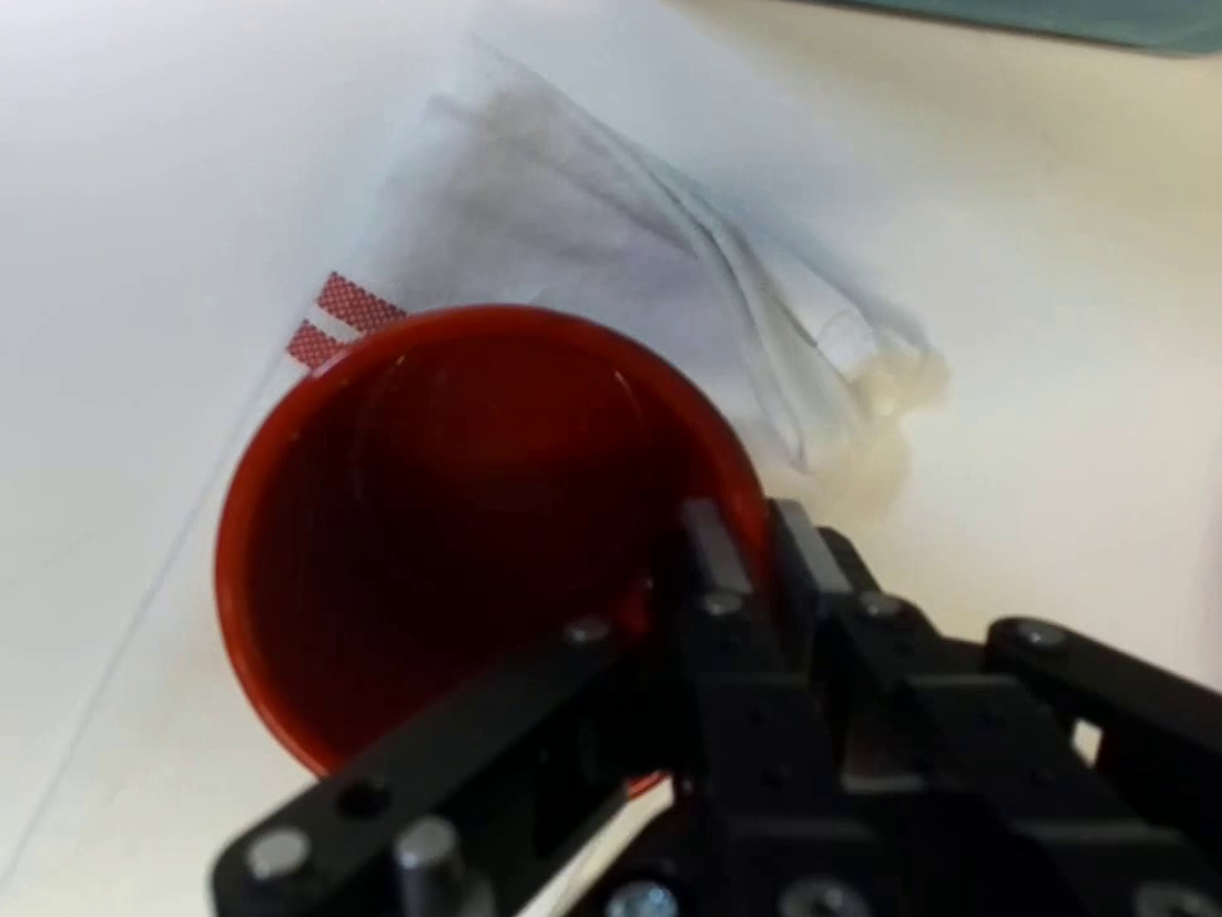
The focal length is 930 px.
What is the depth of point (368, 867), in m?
0.08
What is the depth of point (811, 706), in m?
0.10
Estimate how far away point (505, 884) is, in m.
0.10
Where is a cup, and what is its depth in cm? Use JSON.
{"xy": [503, 420], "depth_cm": 21.3}
